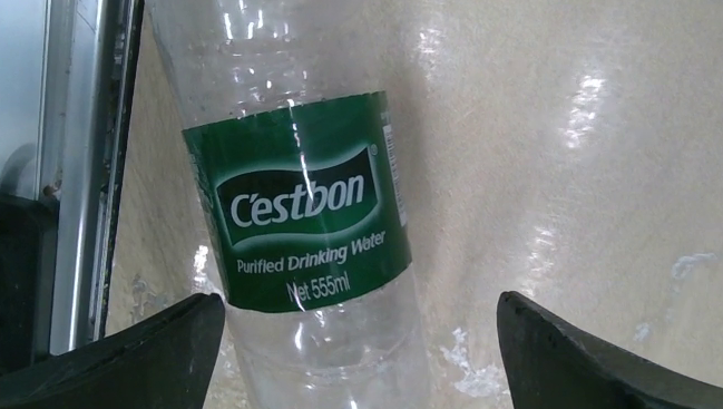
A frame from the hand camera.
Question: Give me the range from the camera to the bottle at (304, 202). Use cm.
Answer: Around 12.5 cm

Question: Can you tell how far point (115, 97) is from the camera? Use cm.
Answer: Around 18.6 cm

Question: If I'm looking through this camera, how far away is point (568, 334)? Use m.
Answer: Around 0.101 m

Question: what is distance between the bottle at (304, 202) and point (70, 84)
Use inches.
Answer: Around 4.7 in

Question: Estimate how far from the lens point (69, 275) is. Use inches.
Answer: Around 7.8 in

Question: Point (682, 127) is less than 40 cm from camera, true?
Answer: Yes

